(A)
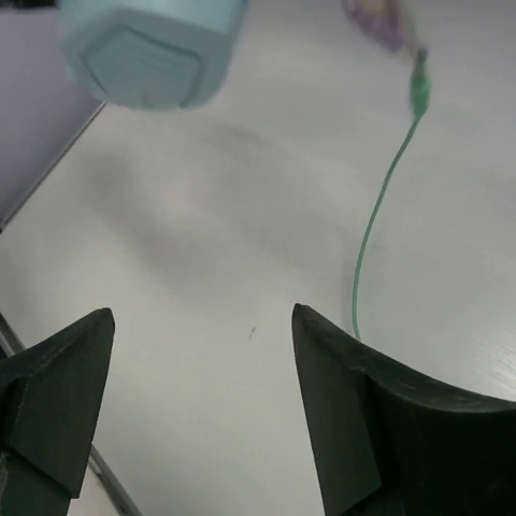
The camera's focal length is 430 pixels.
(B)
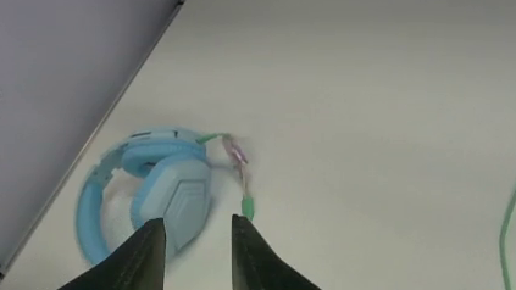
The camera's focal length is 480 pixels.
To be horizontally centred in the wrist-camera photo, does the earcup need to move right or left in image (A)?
right
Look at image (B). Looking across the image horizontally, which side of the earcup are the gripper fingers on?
right
